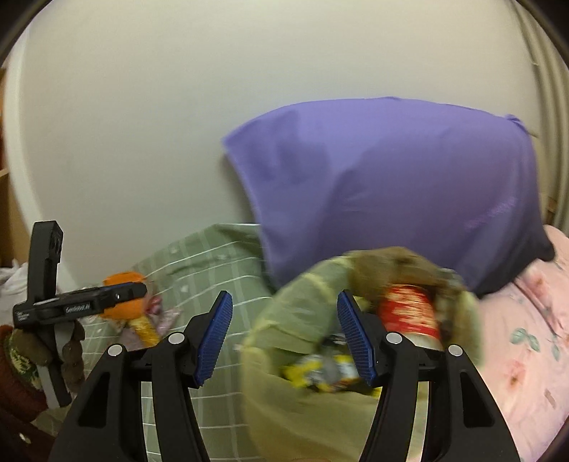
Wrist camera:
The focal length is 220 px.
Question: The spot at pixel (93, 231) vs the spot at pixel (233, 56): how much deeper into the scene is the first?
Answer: 7.5 cm, approximately.

